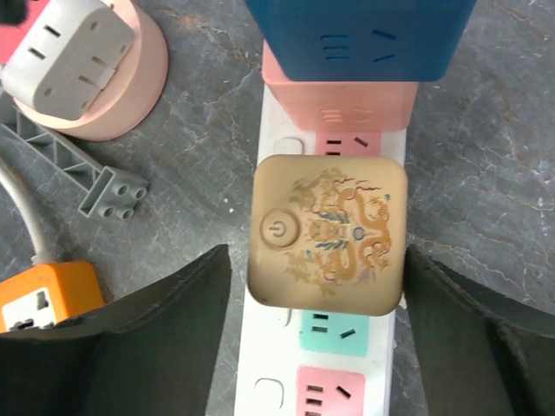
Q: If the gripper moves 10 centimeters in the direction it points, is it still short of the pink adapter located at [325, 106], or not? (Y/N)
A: N
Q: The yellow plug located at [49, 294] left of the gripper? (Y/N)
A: Y
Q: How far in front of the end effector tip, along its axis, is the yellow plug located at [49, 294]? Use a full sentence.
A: To be level with the yellow plug located at [49, 294], the gripper must still advance 18 millimeters.
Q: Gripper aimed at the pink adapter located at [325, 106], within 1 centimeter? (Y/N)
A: N
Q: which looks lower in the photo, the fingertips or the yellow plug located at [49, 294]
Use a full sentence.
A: The yellow plug located at [49, 294] is lower in the photo.
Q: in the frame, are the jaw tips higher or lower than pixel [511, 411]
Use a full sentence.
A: In the frame, the jaw tips appear higher than pixel [511, 411].
